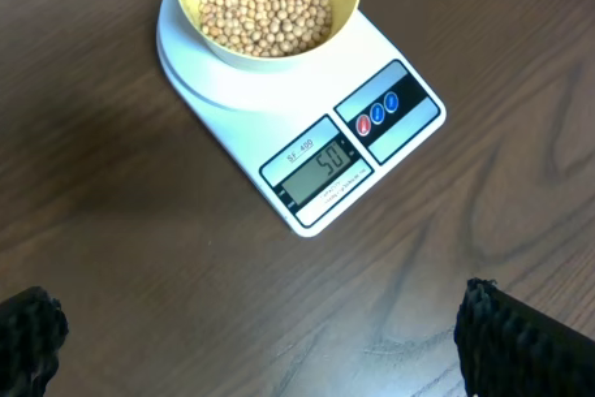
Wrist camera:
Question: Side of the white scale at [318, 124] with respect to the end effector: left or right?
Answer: Hmm, right.

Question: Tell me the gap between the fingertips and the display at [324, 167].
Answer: Estimated at 217 millimetres.

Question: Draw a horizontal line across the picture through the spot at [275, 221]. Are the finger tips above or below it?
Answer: The finger tips appear below the spot at [275, 221] in the picture.

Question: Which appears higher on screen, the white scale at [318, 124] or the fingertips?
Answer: In the photo, the white scale at [318, 124] appears higher than the fingertips.

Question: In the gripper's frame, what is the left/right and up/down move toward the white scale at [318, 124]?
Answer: Shift 41 millimetres right and 39 millimetres down.

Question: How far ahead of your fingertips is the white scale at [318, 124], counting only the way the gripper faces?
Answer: The white scale at [318, 124]: 220 millimetres.

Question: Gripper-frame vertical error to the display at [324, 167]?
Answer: It's 65 millimetres down in the gripper's frame.

